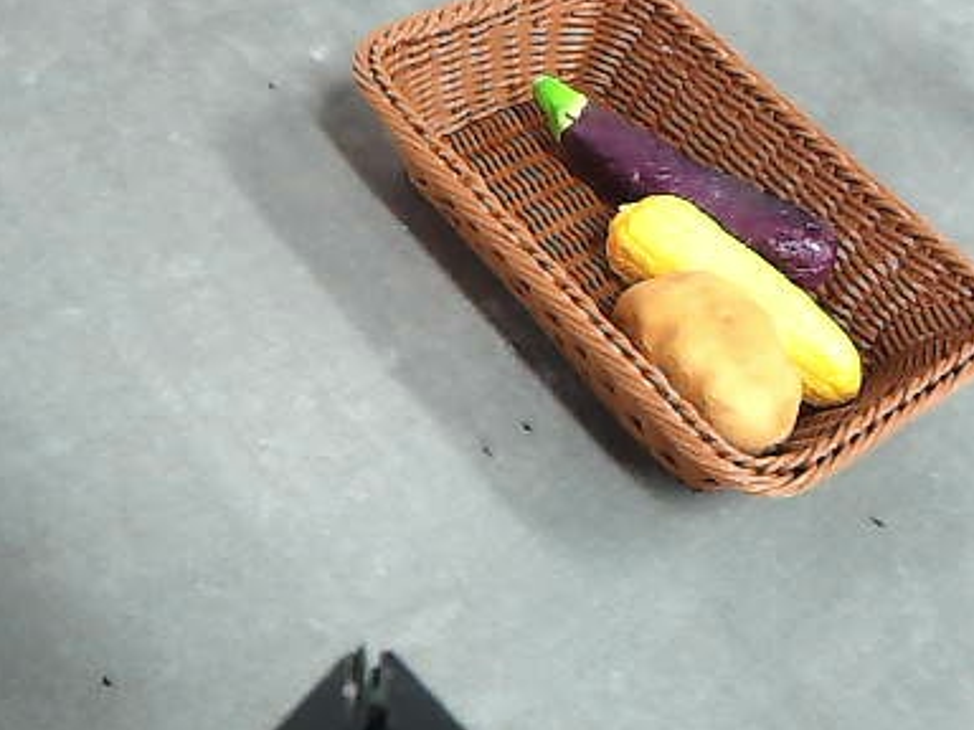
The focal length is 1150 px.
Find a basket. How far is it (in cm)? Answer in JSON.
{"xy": [447, 74], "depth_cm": 58.6}
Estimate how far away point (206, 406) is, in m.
0.494
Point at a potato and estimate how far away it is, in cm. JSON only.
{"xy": [701, 330], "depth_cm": 48.1}
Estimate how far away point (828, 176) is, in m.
0.558
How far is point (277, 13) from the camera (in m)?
0.648
